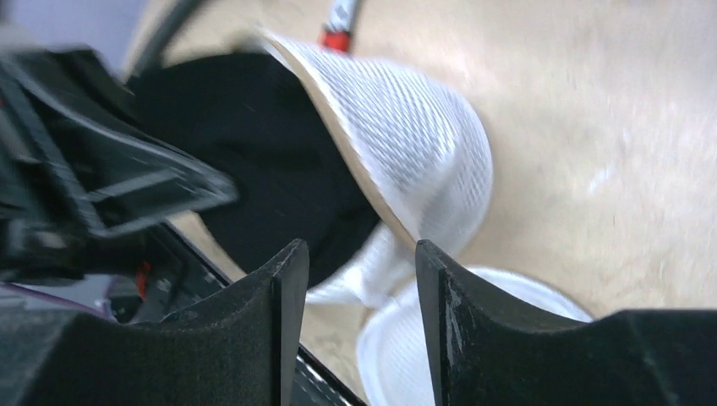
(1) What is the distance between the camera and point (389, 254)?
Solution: 20.2 cm
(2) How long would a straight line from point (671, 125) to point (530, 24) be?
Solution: 11.8 cm
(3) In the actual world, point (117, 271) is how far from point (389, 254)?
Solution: 39.7 cm
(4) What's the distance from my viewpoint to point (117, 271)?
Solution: 44.0 cm
